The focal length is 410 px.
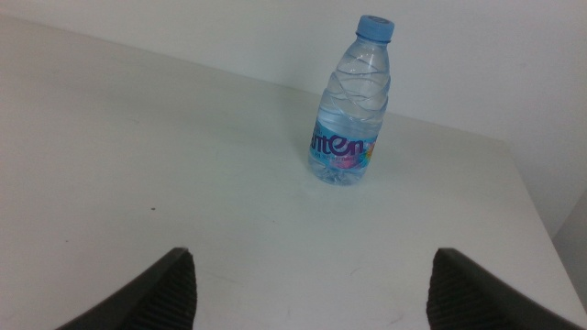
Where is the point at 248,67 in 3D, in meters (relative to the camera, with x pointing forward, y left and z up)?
(0.638, 0.070, 0.149)

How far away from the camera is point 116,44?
649mm

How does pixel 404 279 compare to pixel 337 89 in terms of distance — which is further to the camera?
pixel 337 89

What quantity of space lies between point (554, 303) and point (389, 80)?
236 mm

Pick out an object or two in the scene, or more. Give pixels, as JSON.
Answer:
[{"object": "water bottle", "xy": [353, 101]}]

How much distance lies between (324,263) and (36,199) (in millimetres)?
238

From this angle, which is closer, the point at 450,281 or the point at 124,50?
the point at 450,281

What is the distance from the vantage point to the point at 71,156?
15.43 inches

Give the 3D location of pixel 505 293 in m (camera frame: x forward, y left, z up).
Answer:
(0.089, -0.045, -0.028)

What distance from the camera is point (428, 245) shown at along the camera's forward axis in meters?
0.379

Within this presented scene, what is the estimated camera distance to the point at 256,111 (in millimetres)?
545

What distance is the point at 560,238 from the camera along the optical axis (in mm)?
656

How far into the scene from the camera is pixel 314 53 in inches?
23.90

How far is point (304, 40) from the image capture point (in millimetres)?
600

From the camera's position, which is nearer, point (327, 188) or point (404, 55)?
point (327, 188)

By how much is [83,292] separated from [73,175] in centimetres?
13.5

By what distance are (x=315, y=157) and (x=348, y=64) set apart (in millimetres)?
103

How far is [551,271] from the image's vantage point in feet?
1.247
